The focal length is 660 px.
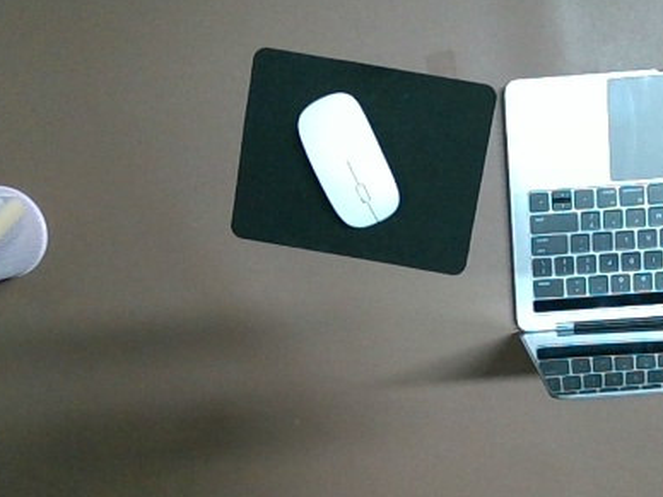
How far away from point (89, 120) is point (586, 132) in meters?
0.422

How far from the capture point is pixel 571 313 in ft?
1.785

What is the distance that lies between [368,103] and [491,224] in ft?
0.477

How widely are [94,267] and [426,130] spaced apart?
31.5 cm

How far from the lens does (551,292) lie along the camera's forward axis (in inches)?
21.49

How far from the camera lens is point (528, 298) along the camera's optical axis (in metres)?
0.550

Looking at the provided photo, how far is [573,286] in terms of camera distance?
0.542 m

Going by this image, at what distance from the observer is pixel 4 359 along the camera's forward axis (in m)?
0.638

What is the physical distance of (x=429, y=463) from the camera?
58.1 cm

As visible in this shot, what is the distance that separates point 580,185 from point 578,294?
0.093 m

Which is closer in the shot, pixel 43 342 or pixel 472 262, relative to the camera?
pixel 472 262

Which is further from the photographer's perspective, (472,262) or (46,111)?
(46,111)

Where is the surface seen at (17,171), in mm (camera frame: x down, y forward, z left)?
(-66, 619, 269)

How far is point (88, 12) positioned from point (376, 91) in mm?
252

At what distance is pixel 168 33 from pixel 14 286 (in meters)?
0.263

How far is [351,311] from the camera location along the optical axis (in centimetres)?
58.1

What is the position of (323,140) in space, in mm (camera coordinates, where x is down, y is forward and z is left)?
(-87, 549, 5)

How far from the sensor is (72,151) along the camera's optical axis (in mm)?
609

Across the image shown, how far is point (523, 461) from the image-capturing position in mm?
567

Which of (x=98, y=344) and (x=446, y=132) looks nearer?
(x=446, y=132)

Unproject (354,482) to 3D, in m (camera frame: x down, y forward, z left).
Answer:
(0.213, 0.594, -0.021)
